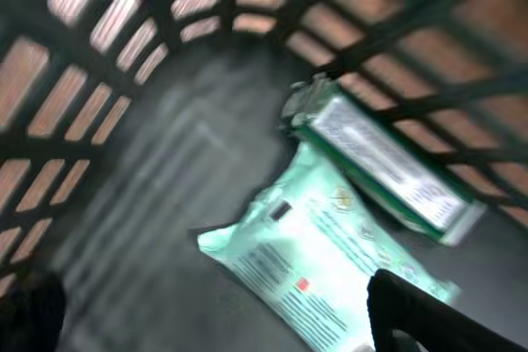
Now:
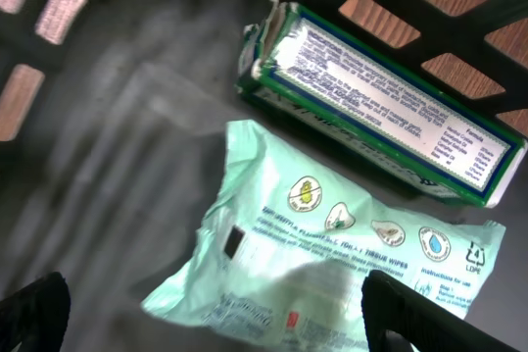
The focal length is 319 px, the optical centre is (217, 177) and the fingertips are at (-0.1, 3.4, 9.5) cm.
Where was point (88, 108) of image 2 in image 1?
[152, 125]
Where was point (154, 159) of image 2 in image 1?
[196, 165]
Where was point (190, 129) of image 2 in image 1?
[225, 148]
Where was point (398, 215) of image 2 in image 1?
[389, 240]
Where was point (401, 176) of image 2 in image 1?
[389, 210]
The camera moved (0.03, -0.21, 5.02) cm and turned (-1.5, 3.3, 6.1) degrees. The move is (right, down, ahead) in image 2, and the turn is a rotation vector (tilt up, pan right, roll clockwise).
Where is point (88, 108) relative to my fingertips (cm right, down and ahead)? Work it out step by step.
Match in image 1: (152, 125)
Lens distortion: small
Corrected for the turn = (152, 125) rotated by (1.5, -3.3, -6.1) degrees = (127, 124)
Parallax in x = 127 − 88 = 39 px
Pixels from centre = 127 − 217 = -90 px
Depth = (focal length × move right − pixels from centre × move ahead) ÷ parallax = (319 × 0.03 − (-90) × 5.02) ÷ 39 = (9.57 − (-451.8)) ÷ 39 = 461.37 ÷ 39 = 11.8 cm
Right of the camera = (x − centre x) × depth ÷ focal length = (88 − 217) × 11.8 ÷ 319 = -4.8 cm
Down from the camera = (y − centre y) × depth ÷ focal length = (108 − 177) × 11.8 ÷ 319 = -2.6 cm
Offset = (right, down, depth) − fingertips = (-4.8, -2.6, 11.8) − (-0.1, 3.4, 9.5) = (-4.7, -6.0, 2.3) cm
Would the fingertips close on that exact spot? no
